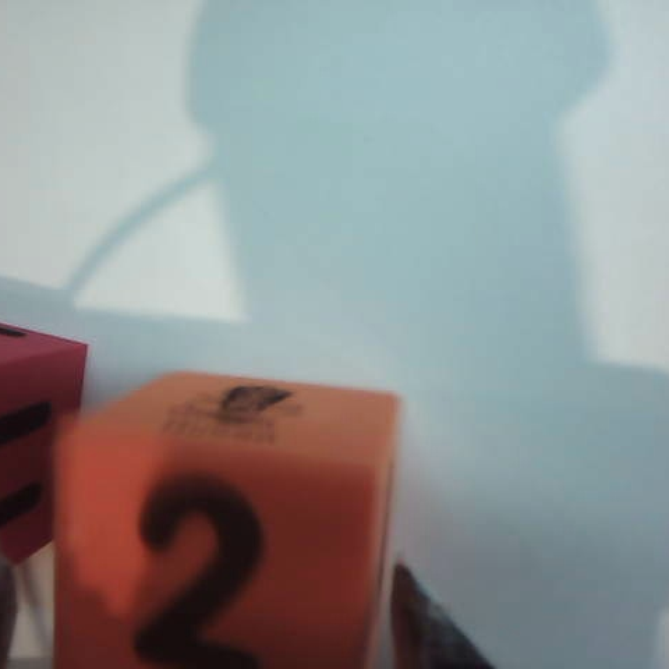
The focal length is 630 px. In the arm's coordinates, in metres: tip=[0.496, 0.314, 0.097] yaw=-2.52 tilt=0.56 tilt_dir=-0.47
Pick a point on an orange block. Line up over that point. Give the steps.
Orange block: pixel (226, 517)
Spot straight below the gripper: (201, 578)
Offset right in the picture ≈ 0.005 m
Offset up in the picture ≈ 0.010 m
Picture right, in the arm's axes = (cos(yaw), sin(yaw)) = (cos(-2.52), sin(-2.52)) = (-0.813, -0.582)
Picture up, in the arm's axes = (-sin(yaw), cos(yaw)) = (0.582, -0.813)
Move = offset right × picture right + offset up × picture up = 0.005 × (-0.813, -0.582) + 0.010 × (0.582, -0.813) = (0.002, -0.011) m
Target = tip + move = (0.496, 0.314) + (0.002, -0.011) = (0.498, 0.303) m
Distance to move = √(0.002² + (-0.011)²) = 0.011 m
Already lined up (within 0.02 m)? 0.011 < 0.02, so yes
